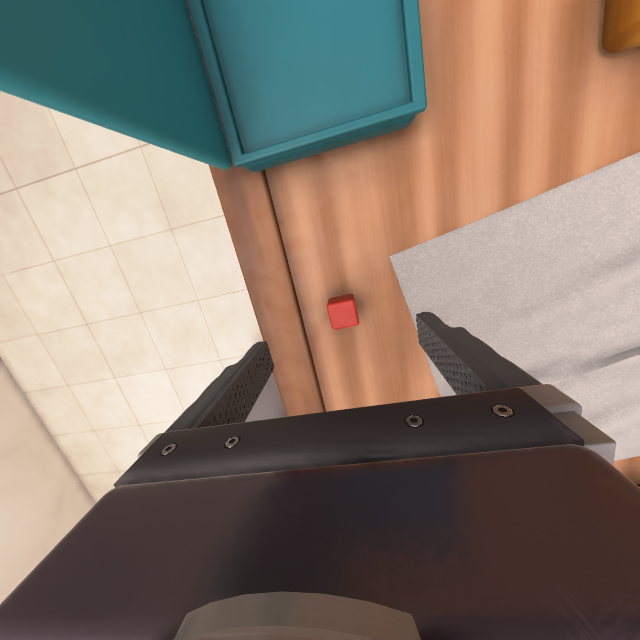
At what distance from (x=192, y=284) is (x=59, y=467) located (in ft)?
4.837

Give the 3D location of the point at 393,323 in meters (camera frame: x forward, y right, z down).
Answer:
(0.264, 0.079, 0.004)

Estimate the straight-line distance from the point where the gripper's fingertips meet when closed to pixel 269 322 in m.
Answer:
0.112

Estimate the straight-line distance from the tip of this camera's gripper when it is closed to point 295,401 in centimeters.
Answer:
14.7

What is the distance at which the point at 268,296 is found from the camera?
260 millimetres

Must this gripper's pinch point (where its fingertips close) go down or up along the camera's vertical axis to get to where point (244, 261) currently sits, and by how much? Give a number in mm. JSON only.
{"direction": "up", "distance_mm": 77}

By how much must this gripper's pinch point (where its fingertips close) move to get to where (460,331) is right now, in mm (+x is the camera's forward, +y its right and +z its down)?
(-55, 58, -11)

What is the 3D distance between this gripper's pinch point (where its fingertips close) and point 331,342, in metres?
0.094

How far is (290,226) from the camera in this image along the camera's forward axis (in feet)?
0.801

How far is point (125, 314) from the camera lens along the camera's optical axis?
1148mm

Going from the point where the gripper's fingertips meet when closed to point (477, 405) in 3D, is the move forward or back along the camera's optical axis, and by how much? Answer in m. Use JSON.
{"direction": "back", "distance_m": 0.121}

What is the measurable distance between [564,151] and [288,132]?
0.229m

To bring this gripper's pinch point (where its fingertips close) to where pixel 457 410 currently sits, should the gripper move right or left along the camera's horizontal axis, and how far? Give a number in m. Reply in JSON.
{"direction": "right", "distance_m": 0.019}

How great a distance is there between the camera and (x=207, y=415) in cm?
10.8

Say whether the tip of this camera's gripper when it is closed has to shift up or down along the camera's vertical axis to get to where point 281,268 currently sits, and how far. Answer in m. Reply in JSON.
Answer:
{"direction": "up", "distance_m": 0.069}

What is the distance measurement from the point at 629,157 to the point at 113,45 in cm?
36.1

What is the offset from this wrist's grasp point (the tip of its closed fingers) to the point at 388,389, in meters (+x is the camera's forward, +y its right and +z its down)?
(0.105, 0.065, 0.065)

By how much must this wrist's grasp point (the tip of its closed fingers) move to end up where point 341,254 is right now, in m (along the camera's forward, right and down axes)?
(0.063, 0.006, -0.083)

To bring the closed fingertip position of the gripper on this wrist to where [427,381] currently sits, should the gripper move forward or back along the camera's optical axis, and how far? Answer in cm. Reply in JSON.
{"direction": "forward", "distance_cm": 9.7}

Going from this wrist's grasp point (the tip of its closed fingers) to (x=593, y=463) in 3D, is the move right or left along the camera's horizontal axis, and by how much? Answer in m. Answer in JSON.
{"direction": "right", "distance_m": 0.032}
